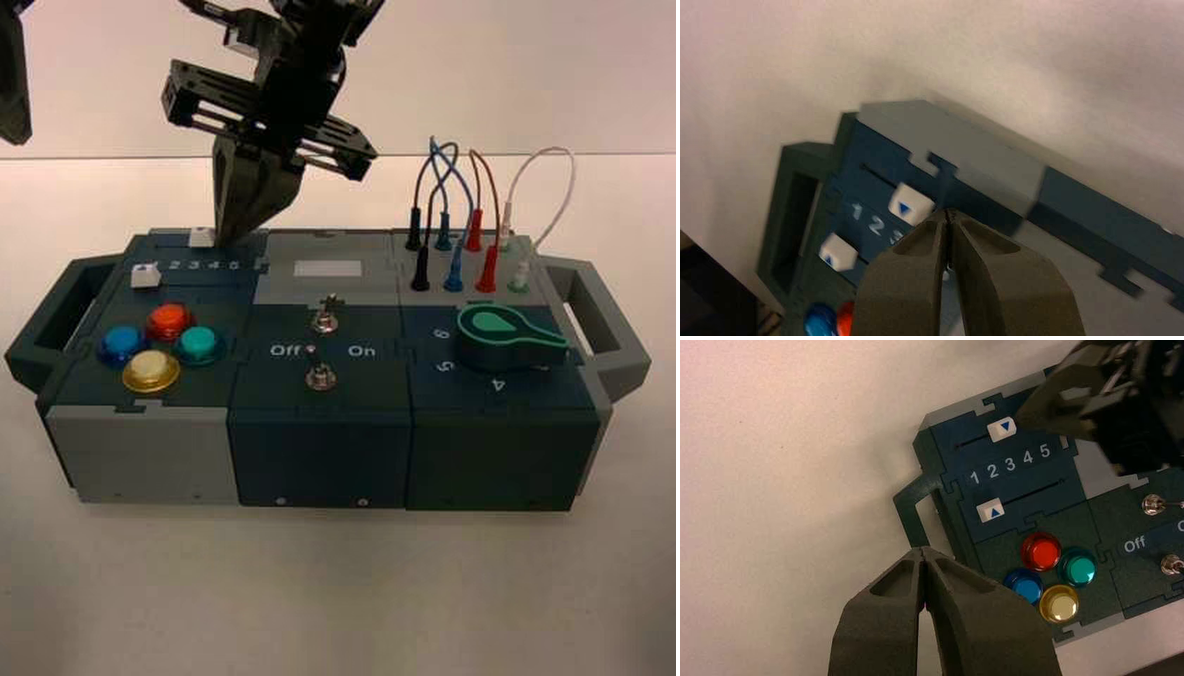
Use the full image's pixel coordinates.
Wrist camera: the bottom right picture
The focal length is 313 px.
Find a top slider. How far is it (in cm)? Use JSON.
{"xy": [1002, 428], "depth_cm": 23.8}
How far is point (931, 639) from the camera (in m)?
0.35
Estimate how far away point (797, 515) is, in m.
0.33
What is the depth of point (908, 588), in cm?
9.6
